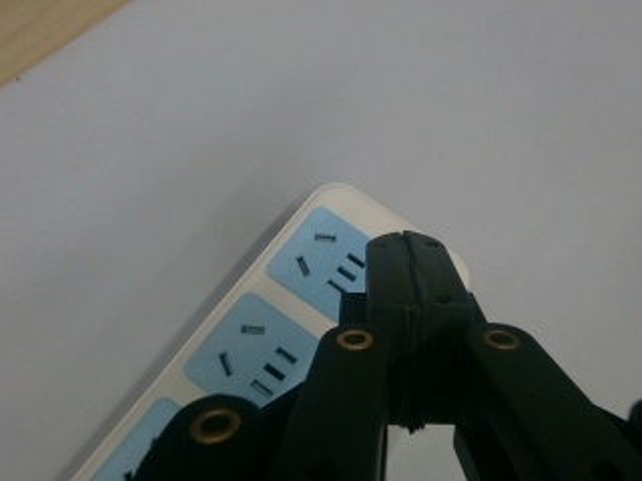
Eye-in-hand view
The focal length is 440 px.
Roughly how far is the spot at x=520, y=361 from the spot at x=574, y=29 in the actual scene? No need to be exact. Answer: 28 centimetres
Tell me the distance from the viewpoint to the spot at x=638, y=365. No need to be exact. Answer: 18 centimetres
How far is the spot at x=83, y=311 located from the spot at x=588, y=365? No need to be exact. Answer: 21 centimetres
Please compute the straight-line distance between the spot at x=221, y=113 and the spot at x=59, y=393. No need to be exact. Answer: 14 centimetres
depth of the spot at x=59, y=393
No need to be exact. Answer: 17 centimetres
